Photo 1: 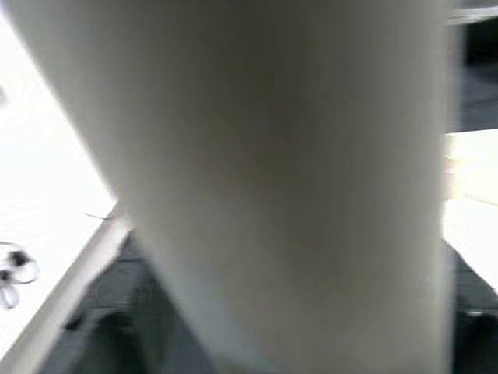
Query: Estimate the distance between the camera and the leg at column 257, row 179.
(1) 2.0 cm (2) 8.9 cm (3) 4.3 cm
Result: 3
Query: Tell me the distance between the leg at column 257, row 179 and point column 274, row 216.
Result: 0.6 cm
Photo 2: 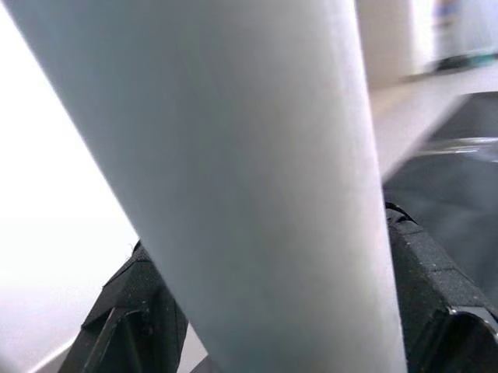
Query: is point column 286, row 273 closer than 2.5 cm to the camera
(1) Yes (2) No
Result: 2
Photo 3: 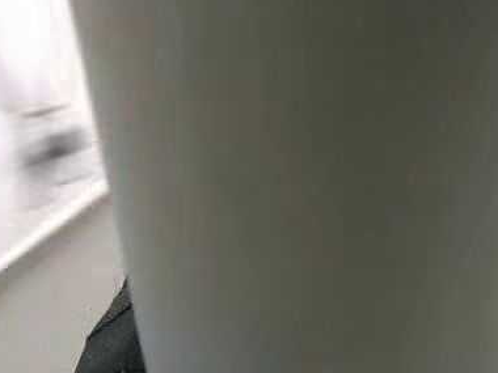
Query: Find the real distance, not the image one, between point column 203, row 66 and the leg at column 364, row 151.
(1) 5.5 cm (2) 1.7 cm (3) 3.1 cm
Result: 2
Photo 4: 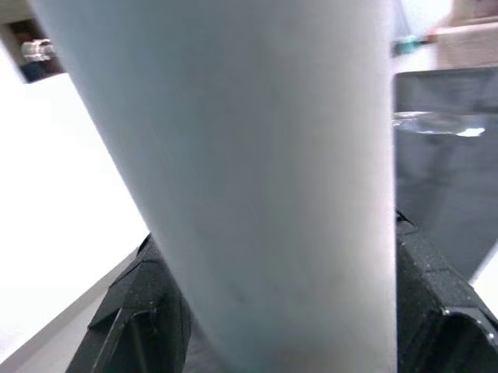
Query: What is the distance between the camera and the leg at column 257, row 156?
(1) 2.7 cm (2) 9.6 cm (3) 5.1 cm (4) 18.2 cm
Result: 3
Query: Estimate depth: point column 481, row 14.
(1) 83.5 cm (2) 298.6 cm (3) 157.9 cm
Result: 1
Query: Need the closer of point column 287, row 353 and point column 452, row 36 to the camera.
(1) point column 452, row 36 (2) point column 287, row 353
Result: 2
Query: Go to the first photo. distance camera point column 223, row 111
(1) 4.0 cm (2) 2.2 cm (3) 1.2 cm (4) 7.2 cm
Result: 1
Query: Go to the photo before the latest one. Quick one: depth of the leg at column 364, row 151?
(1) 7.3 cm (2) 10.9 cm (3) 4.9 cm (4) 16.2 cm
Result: 3
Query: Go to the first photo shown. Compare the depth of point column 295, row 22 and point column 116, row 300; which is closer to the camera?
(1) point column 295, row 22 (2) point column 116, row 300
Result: 1
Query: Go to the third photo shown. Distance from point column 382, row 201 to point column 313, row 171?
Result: 0.7 cm
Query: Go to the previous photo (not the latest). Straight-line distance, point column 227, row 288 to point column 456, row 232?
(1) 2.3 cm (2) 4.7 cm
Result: 1
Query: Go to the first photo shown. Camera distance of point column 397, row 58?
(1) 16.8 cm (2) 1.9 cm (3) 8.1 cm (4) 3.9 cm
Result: 4
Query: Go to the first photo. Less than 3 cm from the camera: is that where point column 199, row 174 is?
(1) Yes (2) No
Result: 2
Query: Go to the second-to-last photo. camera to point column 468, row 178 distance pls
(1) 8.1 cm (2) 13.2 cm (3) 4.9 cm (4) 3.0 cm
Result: 3
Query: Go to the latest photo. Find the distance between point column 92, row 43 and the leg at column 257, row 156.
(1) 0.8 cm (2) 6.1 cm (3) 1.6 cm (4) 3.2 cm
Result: 4
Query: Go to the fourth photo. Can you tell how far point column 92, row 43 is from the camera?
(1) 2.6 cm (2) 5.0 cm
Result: 2
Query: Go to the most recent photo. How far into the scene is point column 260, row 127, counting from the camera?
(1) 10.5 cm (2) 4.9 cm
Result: 2
